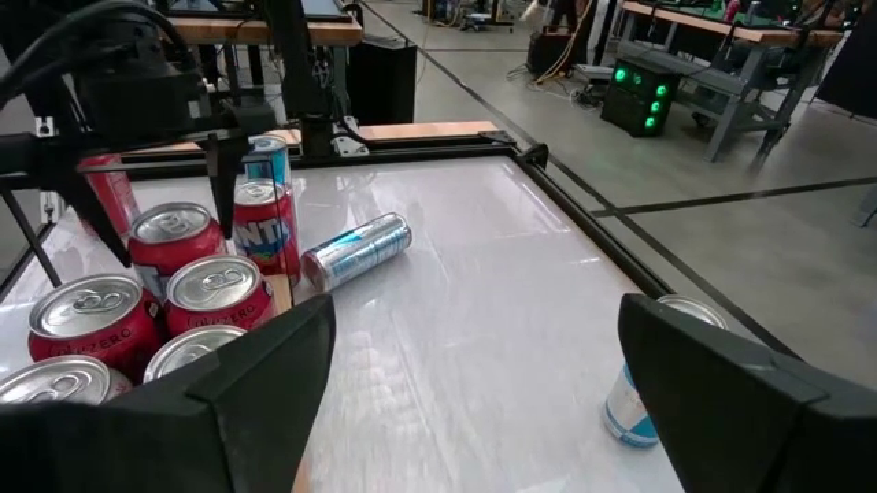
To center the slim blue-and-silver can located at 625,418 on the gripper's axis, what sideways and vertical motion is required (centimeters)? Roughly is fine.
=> Move the gripper 15cm to the right and 22cm down.
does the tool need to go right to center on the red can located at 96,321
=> No.
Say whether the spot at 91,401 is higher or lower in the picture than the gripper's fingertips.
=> The spot at 91,401 is lower in the picture.
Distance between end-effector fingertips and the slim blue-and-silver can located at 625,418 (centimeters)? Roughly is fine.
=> My estimate: 33cm.
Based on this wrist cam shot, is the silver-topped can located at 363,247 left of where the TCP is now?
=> Yes.
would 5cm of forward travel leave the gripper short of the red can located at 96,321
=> Yes.
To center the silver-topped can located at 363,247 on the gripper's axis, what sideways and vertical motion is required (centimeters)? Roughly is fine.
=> The alignment correction needed for the silver-topped can located at 363,247 in the end effector's frame is 10cm to the left and 13cm down.
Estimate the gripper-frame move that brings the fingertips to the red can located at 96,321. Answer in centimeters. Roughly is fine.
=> In the end effector's own frame, reaching the red can located at 96,321 takes a move of 20cm to the left, 7cm down and 12cm forward.
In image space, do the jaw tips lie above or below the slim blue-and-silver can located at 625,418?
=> In the picture, the jaw tips are above the slim blue-and-silver can located at 625,418.
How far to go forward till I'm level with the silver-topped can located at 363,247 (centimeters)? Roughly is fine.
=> Around 39cm to go.
